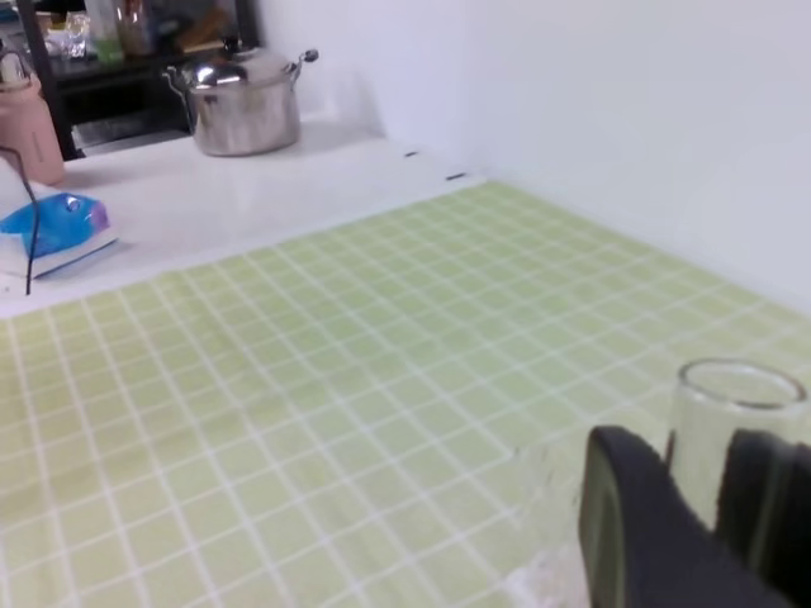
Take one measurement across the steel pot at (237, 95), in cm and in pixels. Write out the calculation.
Real span ≈ 19.0 cm
Opposite edges: (241, 51), (241, 155)
Span in the image = 155 - 51 = 104 px
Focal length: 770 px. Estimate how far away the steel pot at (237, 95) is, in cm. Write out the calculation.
Distance = focal length × real span / span in the image = 770 × 19.0 / 104 = 140.7 cm
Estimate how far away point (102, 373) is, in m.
0.74
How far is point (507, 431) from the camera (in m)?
0.62
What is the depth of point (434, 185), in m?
1.18
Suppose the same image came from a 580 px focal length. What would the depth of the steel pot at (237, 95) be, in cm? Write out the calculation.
Distance = focal length × real span / span in the image = 580 × 19.0 / 104 = 106.0 cm
